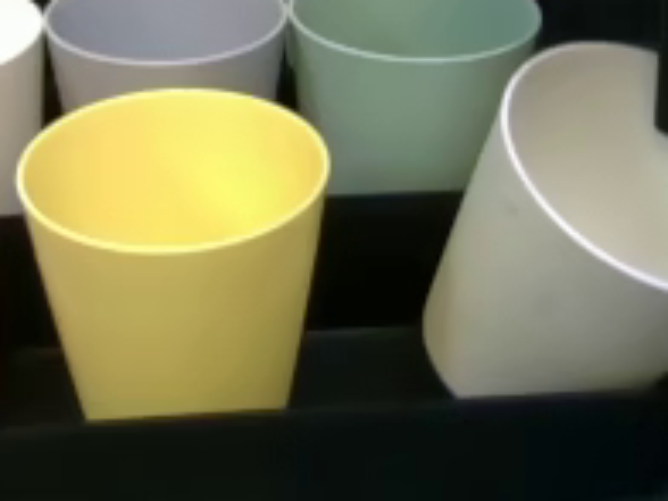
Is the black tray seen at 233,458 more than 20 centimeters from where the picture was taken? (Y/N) Y
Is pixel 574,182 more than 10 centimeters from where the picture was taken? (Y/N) Y
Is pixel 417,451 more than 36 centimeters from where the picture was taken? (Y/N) N
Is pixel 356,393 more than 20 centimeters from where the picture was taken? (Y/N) Y
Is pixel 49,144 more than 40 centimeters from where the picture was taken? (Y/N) N
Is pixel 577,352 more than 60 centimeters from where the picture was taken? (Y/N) N
